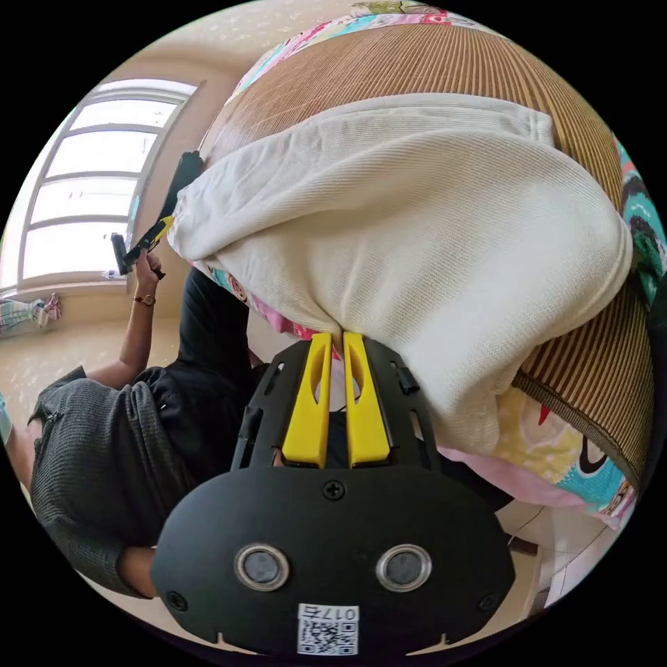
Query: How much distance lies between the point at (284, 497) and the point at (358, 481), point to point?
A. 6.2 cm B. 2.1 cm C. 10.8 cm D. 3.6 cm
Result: B
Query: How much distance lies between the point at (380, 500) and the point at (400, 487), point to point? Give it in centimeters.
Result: 0.7 cm
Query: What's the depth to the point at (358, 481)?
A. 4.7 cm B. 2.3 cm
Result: A
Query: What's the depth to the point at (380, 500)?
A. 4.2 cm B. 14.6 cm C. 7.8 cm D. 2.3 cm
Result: A
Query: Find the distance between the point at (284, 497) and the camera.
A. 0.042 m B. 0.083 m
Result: A
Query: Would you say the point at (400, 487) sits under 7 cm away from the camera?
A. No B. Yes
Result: B
